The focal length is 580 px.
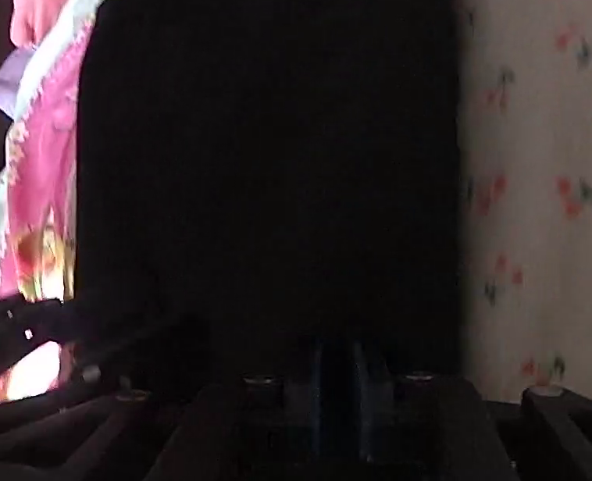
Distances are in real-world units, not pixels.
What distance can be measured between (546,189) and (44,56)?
1.931ft

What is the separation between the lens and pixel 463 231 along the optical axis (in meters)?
0.152

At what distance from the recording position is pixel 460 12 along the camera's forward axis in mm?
179

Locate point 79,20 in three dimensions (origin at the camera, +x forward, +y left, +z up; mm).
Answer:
(565, 237, 234)

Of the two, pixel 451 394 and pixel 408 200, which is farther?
pixel 408 200

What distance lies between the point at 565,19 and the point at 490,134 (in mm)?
42

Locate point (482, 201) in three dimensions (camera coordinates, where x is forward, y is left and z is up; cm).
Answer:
(15.0, -5.0, 1.0)

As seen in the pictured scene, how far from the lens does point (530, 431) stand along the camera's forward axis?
8.3 cm

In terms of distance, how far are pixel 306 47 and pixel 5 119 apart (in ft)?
2.371

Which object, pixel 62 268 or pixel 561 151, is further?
pixel 62 268

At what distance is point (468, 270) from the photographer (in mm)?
148

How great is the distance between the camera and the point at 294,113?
0.178 meters

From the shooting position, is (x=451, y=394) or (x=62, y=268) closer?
(x=451, y=394)

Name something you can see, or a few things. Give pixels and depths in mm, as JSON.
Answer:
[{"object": "black pants", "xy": [273, 125], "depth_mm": 182}]

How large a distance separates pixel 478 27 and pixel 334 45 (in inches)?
1.83

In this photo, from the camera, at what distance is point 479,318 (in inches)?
5.58

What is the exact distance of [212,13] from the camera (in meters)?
0.211

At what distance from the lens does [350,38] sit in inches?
6.63
